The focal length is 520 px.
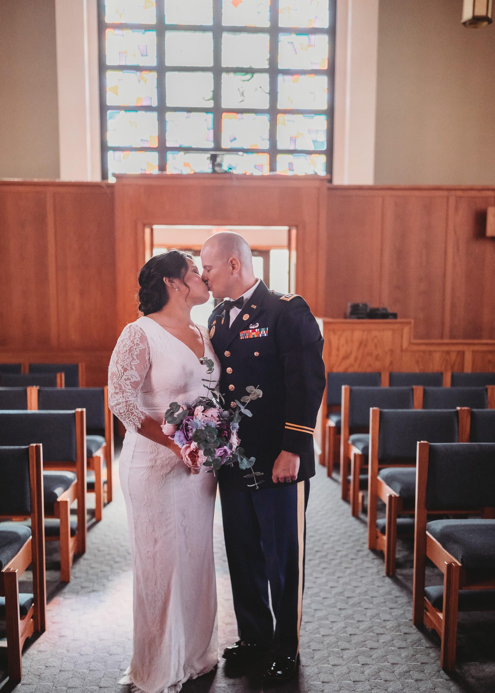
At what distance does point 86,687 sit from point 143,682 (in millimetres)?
254

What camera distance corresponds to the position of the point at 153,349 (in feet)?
6.18

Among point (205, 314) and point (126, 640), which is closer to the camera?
point (126, 640)

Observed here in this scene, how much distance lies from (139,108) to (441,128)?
15.8 ft

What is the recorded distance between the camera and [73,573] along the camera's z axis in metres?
2.93

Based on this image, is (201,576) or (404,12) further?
(404,12)

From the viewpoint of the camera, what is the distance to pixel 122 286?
5.98m

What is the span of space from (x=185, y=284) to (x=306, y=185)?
455 centimetres

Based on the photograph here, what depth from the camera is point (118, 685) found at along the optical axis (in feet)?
6.65

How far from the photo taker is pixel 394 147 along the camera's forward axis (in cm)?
830

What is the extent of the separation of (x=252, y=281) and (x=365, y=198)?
5.15 meters

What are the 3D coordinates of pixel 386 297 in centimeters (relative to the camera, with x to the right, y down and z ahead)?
(182, -65, 689)

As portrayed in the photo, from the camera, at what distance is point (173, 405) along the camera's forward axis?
165 cm

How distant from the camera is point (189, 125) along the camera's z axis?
8500mm

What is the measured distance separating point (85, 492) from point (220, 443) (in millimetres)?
1855

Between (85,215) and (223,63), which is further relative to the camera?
(223,63)

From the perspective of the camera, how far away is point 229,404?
1.97 metres

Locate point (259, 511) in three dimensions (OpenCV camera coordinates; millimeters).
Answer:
(44, 628, 1988)

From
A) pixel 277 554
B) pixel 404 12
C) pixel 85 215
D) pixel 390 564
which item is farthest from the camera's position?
pixel 404 12

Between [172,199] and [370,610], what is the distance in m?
4.77

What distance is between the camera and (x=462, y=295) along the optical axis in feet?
22.7

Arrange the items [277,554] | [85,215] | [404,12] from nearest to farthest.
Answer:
[277,554]
[85,215]
[404,12]

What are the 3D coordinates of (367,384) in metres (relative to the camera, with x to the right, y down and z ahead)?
(1.06, 0.33, 4.61)
